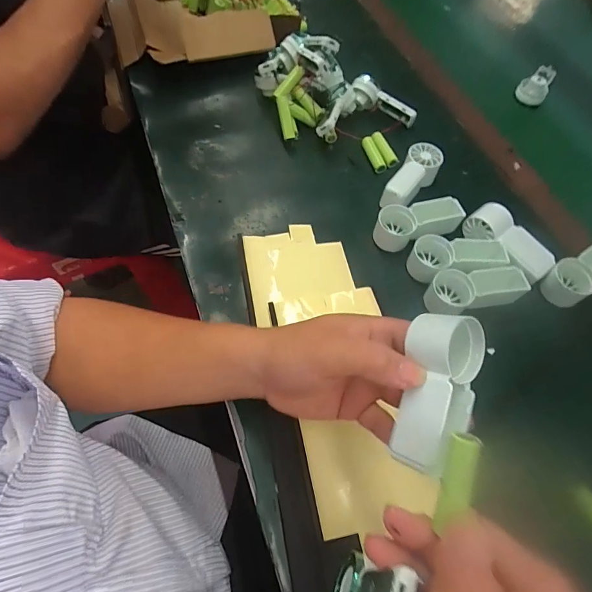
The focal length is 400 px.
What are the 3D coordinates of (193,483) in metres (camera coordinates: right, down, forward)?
(-0.112, 0.205, 0.434)

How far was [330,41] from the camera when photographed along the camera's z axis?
1.553 ft

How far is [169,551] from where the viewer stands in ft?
0.97

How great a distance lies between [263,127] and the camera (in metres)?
0.50

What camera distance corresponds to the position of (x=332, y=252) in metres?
0.42

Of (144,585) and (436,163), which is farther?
(436,163)

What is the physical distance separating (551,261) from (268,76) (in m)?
0.40

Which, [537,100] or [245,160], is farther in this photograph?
[537,100]

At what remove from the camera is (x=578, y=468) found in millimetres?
353

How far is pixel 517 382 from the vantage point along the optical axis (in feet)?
1.29

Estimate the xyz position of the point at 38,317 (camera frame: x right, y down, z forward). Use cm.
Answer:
(-19.2, 1.6, 29.6)

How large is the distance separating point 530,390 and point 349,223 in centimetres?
25.4

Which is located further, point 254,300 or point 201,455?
point 201,455

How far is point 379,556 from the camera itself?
0.20 m

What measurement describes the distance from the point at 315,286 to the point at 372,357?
17.6 centimetres

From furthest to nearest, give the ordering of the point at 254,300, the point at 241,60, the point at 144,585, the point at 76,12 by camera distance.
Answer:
the point at 241,60 > the point at 76,12 > the point at 254,300 > the point at 144,585

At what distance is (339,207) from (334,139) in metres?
0.10

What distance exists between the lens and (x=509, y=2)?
0.73m

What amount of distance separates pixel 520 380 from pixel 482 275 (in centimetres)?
11.4

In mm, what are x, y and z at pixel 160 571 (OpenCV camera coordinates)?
(-96, 194, 278)

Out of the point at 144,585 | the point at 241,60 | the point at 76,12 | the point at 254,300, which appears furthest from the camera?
the point at 241,60

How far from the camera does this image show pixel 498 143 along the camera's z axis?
503mm

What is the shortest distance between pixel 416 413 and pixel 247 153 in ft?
1.22
